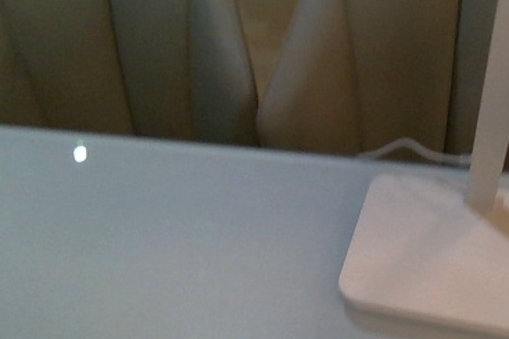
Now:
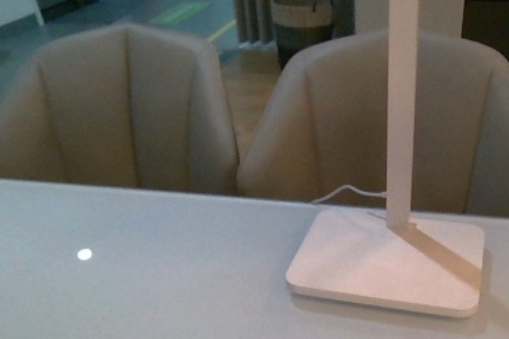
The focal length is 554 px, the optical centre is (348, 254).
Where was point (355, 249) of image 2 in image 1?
[428, 242]
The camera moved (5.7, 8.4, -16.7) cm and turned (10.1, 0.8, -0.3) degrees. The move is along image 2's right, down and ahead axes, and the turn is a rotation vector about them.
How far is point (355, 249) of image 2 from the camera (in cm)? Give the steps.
Same point in image 1: (428, 242)
Lens distortion: small
Without the rotation = (428, 242) rotated by (-10.1, -0.8, 0.3) degrees = (421, 341)
Disparity in y = 341 - 249 = 92 px
Pixels from centre = 341 - 254 = 87 px
Depth = (focal length · move down - pixels from centre · move ahead) / disparity = (554 · 8.4 - 87 · (-16.7)) / 92 = (4653.6 - (-1452.9)) / 92 = 6106.5 / 92 = 66.4 cm
